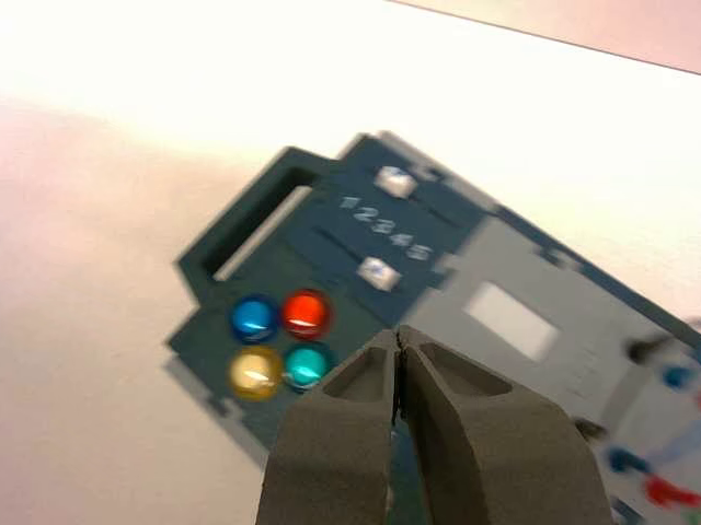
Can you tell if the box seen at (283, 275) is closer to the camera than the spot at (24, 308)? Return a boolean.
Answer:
true
